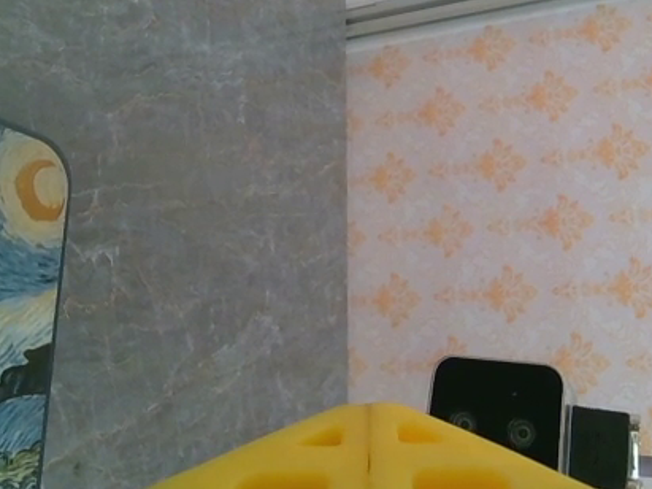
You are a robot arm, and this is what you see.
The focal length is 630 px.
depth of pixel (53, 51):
0.30 m
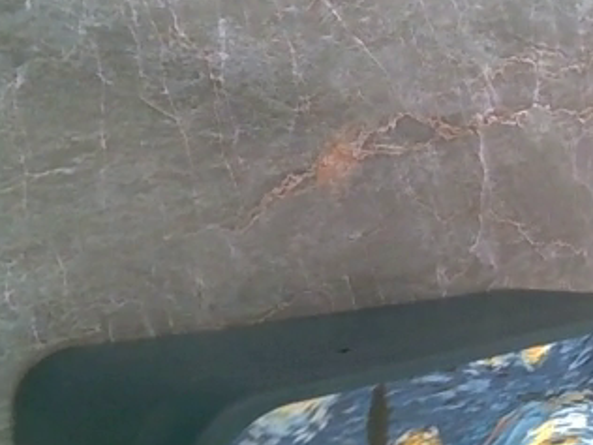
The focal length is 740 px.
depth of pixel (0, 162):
0.15 m
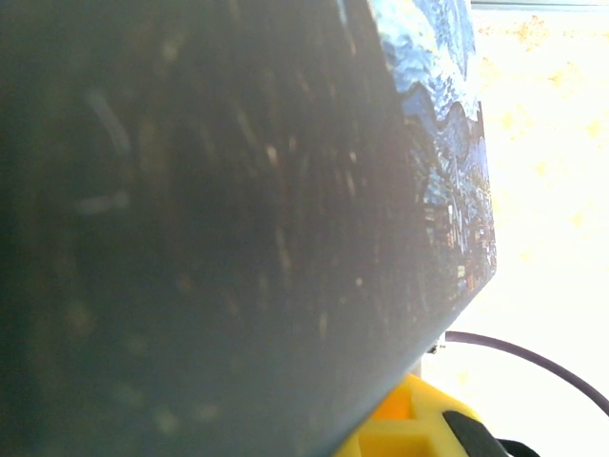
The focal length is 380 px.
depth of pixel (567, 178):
0.58 m
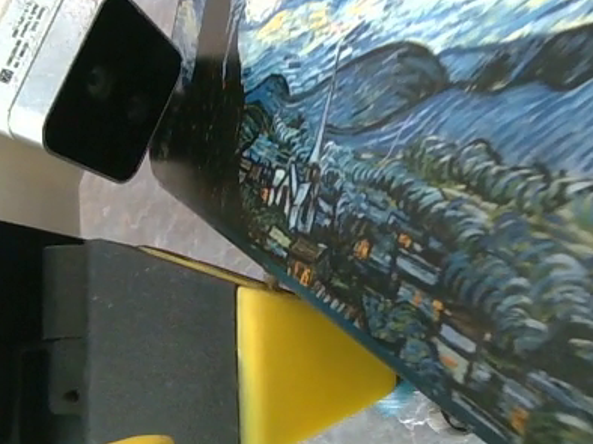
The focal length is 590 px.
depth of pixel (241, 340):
0.11 m
